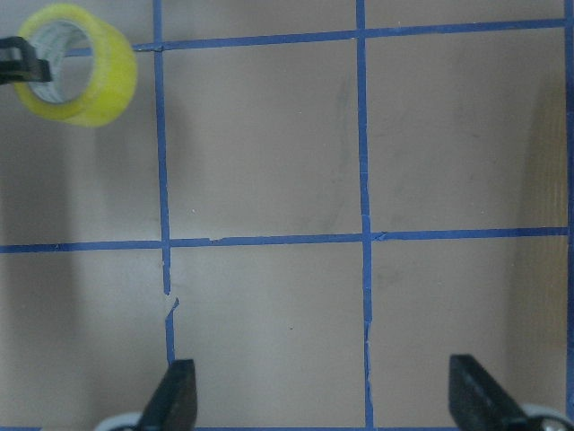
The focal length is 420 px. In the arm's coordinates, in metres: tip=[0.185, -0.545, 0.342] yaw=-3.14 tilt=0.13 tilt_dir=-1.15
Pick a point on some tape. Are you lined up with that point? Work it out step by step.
Tape: at (58, 26)
Where the gripper would land: (317, 269)
Gap right in the image ≈ -0.250 m
Gap up in the image ≈ 0.254 m
Image right, in the arm's axes = (cos(yaw), sin(yaw)) = (cos(-3.14), sin(-3.14)) = (-1.000, -0.002)
Image up, in the arm's axes = (-sin(yaw), cos(yaw)) = (0.002, -1.000)
Move = gap right * image right + gap up * image up = -0.250 * (-1.000, -0.002) + 0.254 * (0.002, -1.000) = (0.251, -0.254) m
Target = tip + move = (0.185, -0.545) + (0.251, -0.254) = (0.436, -0.799) m
Distance to move = sqrt(0.251^2 + (-0.254)^2) = 0.357 m
Lined up (within 0.02 m)? 0.357 >= 0.02, so no
